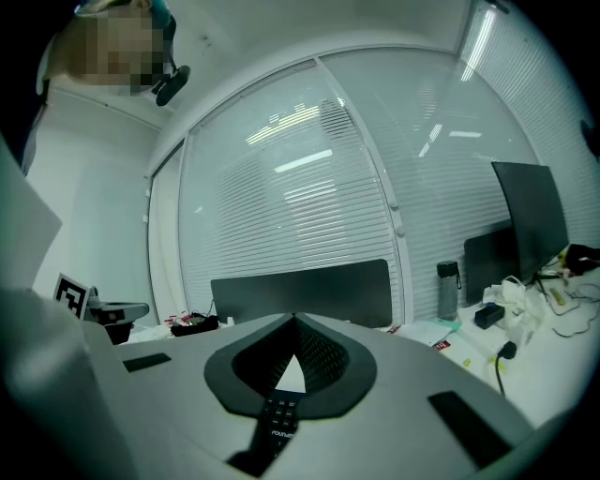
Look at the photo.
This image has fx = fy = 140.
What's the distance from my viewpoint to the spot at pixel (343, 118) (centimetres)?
I'd estimate 49.7 centimetres.
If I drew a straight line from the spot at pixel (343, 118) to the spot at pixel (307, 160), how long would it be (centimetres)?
26.8 centimetres or so.
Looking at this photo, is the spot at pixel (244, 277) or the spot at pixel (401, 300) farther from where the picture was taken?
The spot at pixel (244, 277), I'd say.
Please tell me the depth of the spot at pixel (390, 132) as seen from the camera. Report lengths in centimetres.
I'd say 42.7 centimetres.
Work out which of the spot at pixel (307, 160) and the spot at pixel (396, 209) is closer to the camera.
The spot at pixel (396, 209) sits closer.
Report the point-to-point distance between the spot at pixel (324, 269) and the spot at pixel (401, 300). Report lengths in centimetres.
Roughly 29.0 centimetres in a straight line.
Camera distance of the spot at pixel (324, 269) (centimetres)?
It's about 46.7 centimetres away.
